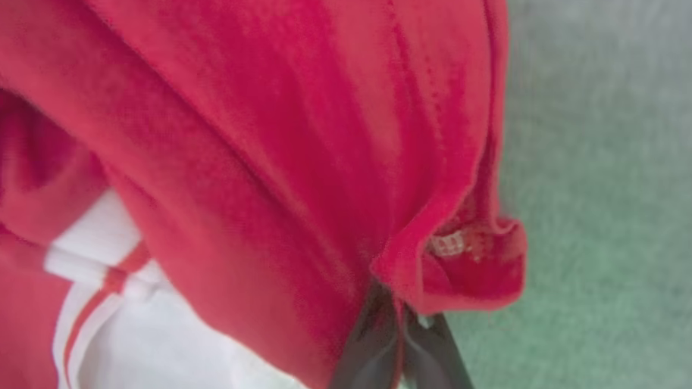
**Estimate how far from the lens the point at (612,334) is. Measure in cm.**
Roughly 9.2 centimeters

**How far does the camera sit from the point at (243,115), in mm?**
Roughly 87 millimeters

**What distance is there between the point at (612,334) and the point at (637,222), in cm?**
Roughly 3.3 centimeters

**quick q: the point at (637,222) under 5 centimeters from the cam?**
No

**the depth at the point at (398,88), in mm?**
Roughly 79 millimeters

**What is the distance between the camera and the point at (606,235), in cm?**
Roughly 8.6 centimeters

